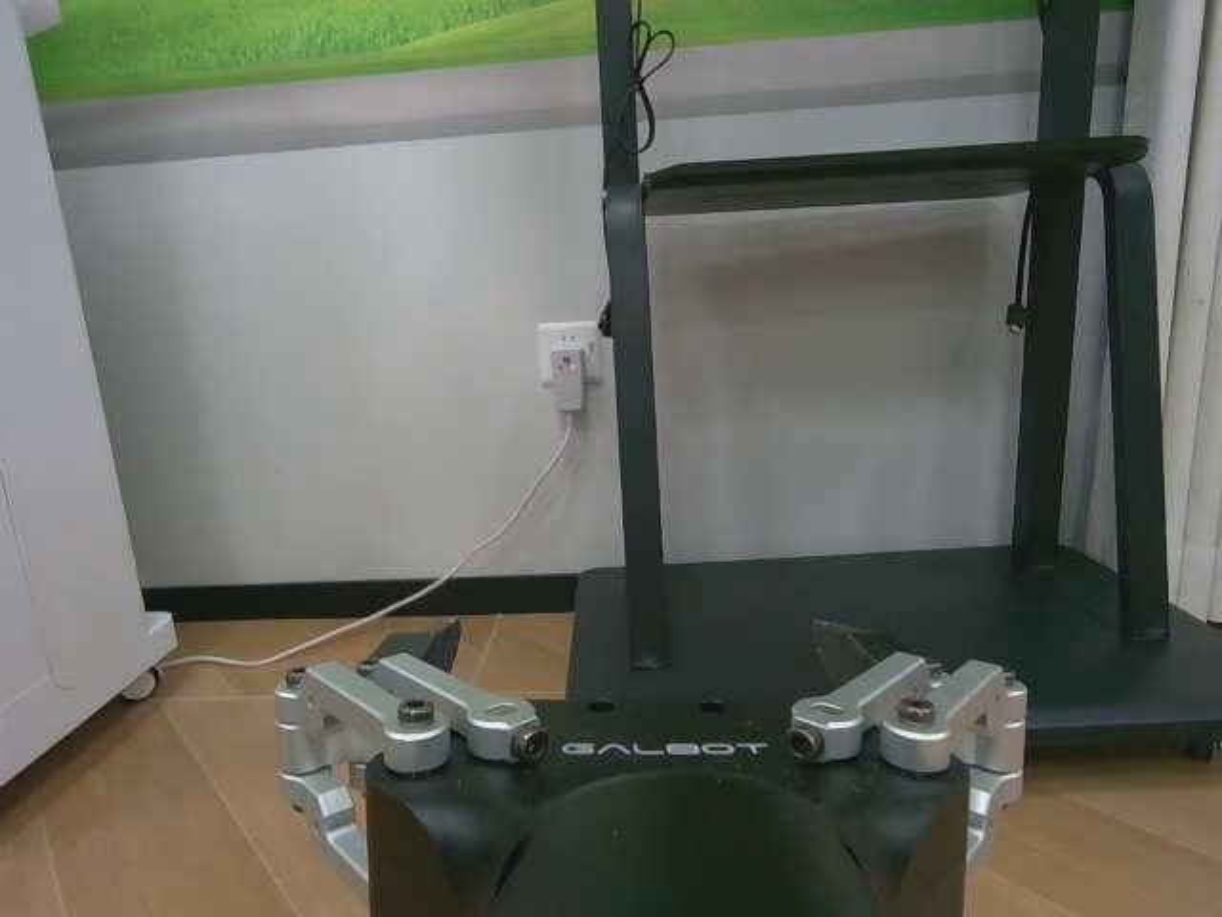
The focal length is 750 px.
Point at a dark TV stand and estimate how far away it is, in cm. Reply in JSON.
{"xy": [1114, 663], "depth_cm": 74.6}
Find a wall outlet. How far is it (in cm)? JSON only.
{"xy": [558, 335], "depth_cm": 105.8}
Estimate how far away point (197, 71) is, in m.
1.006
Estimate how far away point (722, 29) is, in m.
0.962
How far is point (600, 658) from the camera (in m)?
0.824
